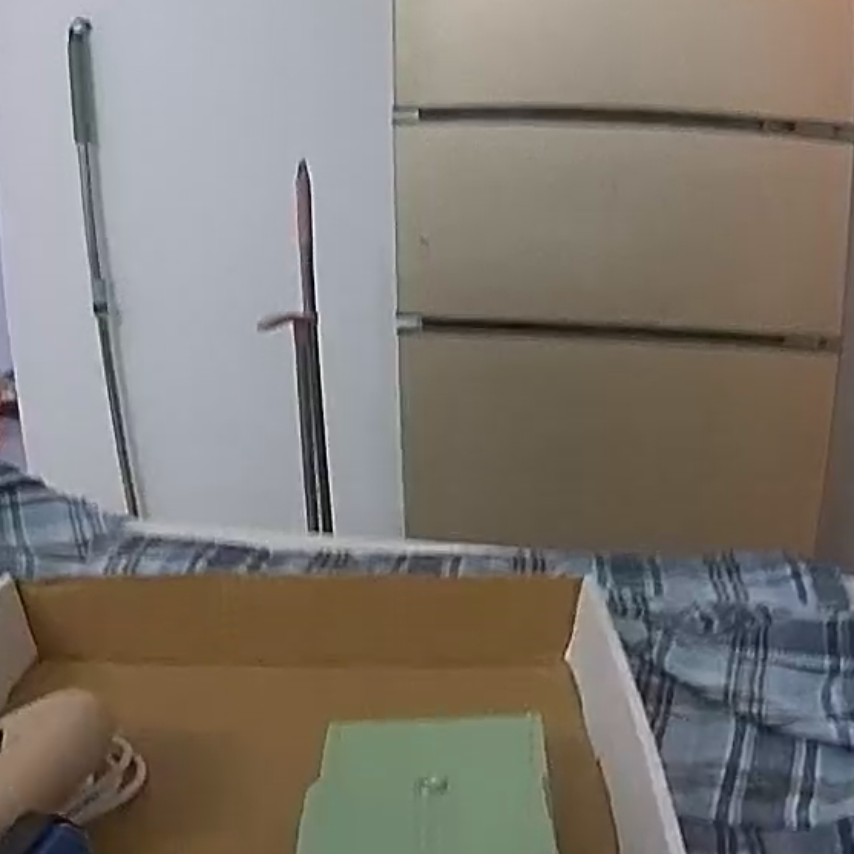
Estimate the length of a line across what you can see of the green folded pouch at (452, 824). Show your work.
Real size ~ 7.0 cm
Opposite edges: (297, 834), (553, 819)
Size in pixels = sqrt((553 - 297)**2 + (834 - 819)**2) = 256 px
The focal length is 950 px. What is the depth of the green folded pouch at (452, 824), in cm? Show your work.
Distance from the camera = focal length * real size / size in pixels = 950 * 7.0 / 256 = 26.0 cm
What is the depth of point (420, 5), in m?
0.920
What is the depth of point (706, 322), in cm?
102.8
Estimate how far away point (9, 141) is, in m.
1.539
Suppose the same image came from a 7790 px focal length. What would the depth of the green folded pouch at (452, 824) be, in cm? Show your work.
Distance from the camera = focal length * real size / size in pixels = 7790 * 7.0 / 256 = 213.0 cm
